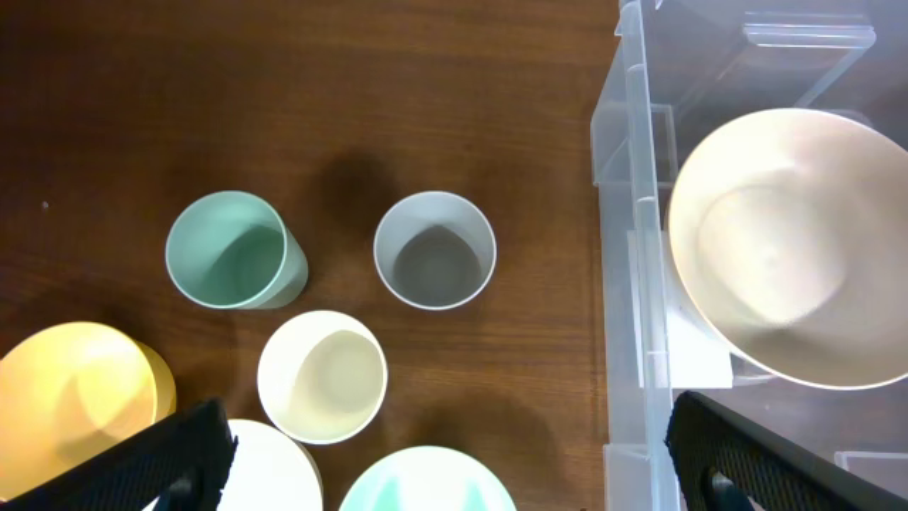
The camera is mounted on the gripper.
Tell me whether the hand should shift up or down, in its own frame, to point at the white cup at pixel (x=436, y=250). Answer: down
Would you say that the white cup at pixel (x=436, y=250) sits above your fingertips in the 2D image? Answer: yes
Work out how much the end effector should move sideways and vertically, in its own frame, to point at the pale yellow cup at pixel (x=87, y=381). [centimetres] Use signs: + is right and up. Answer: -28.0, -16.5
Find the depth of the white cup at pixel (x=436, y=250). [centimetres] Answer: 37.6
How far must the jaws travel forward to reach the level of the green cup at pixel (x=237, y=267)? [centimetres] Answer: 25.0
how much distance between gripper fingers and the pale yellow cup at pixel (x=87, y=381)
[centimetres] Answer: 38.1
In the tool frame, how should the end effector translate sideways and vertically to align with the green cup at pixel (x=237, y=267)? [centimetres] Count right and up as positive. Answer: -17.1, -9.5
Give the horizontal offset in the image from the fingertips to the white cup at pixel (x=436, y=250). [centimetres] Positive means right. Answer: -1.5
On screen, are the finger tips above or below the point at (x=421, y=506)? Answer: above
